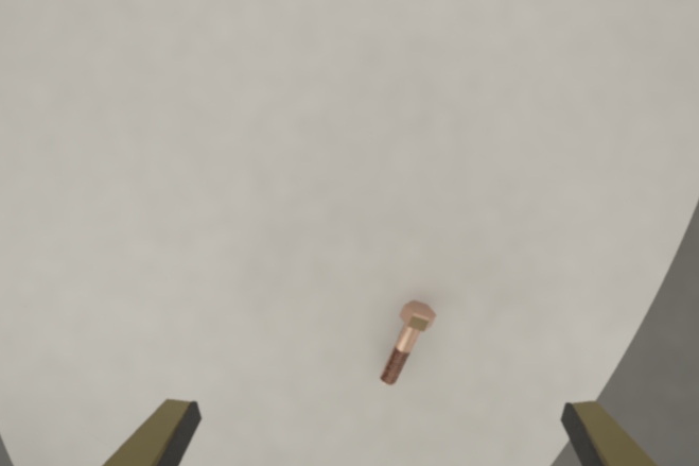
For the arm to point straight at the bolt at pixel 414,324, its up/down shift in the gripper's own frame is 18 millimeters up.
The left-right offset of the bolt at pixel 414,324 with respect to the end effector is 8 millimeters right.
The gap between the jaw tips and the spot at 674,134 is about 103 millimeters.
